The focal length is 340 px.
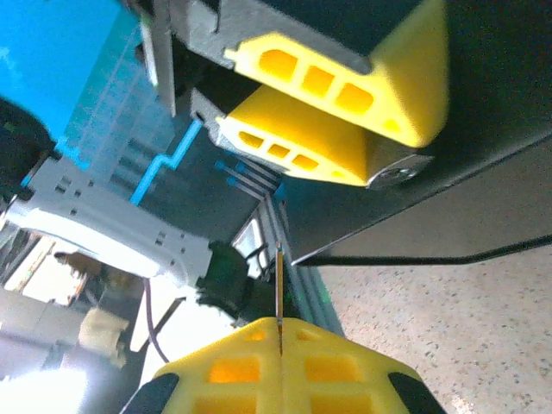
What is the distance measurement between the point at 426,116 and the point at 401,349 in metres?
0.26

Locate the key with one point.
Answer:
[281,290]

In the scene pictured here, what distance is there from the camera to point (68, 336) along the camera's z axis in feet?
14.55

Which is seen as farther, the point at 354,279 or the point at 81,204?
the point at 354,279

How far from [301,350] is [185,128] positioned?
63.4 cm

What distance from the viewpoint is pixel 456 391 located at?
249mm

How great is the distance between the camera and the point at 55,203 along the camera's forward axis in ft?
0.99

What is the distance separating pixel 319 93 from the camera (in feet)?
0.31

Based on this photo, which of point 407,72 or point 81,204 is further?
point 81,204

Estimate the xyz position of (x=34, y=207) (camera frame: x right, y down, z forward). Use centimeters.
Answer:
(-20.9, -0.3, 28.8)

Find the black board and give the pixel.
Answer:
(483, 207)

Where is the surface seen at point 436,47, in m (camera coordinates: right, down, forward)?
(0.044, -0.045, 0.093)

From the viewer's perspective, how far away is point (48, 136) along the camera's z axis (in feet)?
1.05

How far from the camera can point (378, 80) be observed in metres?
0.09

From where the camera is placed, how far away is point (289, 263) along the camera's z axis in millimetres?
518

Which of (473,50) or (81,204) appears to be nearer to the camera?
(473,50)

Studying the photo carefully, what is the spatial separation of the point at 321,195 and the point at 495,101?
0.326 feet

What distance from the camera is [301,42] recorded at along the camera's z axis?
81 mm
